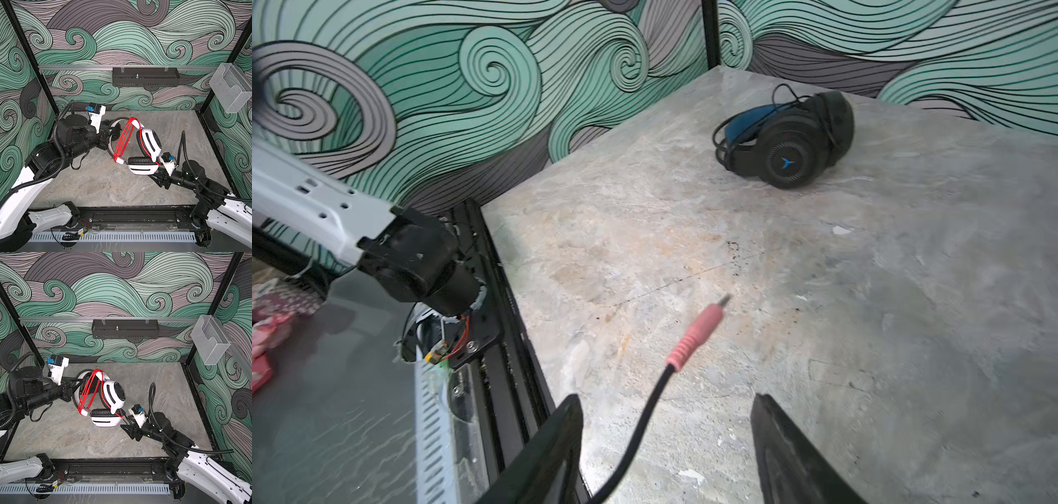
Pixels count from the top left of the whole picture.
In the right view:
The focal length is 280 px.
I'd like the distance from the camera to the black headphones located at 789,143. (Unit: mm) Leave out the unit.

384

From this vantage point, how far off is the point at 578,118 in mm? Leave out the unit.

703

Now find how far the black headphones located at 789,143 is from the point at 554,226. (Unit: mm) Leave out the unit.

404

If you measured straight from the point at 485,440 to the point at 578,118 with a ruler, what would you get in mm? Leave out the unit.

636

